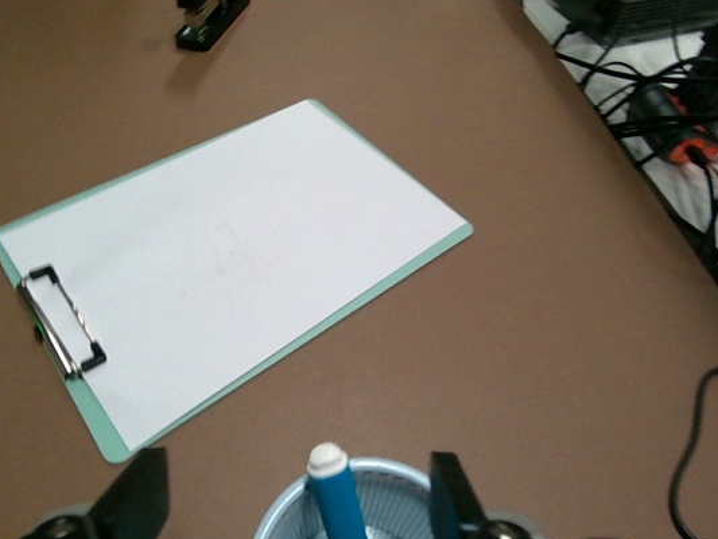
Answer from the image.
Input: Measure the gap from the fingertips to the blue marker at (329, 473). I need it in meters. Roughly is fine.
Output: 0.02 m
